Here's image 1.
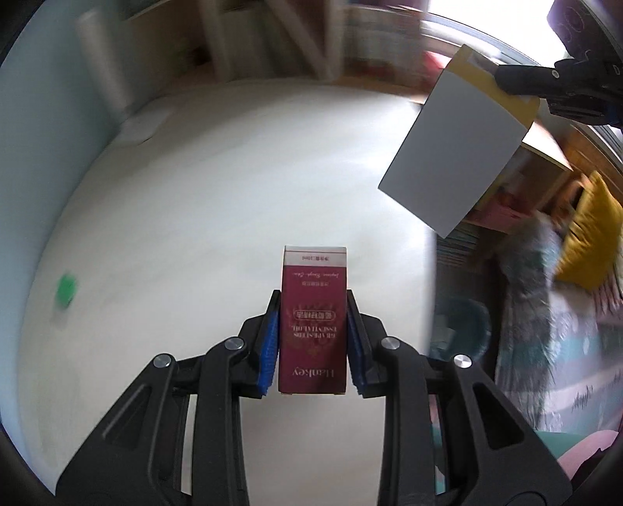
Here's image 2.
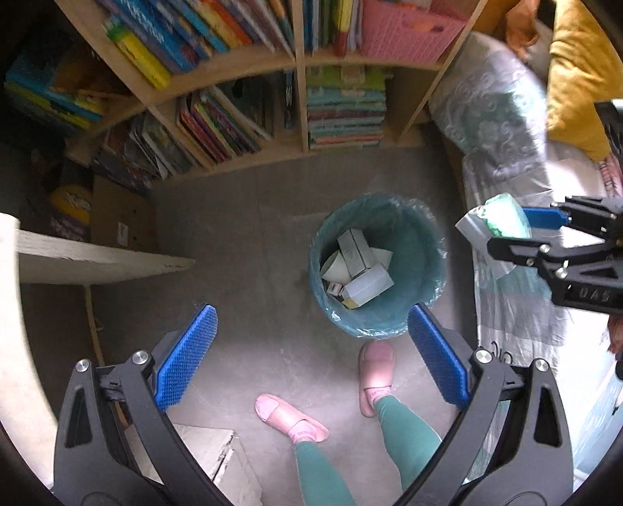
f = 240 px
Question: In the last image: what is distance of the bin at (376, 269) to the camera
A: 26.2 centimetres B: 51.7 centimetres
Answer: B

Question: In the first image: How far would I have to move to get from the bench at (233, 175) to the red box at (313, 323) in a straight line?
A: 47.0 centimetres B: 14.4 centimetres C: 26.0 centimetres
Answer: C

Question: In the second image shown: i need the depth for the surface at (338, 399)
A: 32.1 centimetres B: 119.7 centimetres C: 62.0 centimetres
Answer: C

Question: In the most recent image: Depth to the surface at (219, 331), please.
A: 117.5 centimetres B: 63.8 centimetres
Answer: B

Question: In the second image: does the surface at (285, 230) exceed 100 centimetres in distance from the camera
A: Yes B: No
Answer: B

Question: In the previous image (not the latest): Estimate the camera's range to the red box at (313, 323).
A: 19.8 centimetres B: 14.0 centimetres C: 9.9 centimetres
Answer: C

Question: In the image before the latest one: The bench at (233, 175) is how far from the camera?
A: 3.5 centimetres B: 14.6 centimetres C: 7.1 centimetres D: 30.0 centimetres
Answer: D

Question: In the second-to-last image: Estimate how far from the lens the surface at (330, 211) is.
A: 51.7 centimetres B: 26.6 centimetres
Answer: B

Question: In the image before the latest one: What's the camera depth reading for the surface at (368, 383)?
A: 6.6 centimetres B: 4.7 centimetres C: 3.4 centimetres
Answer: A

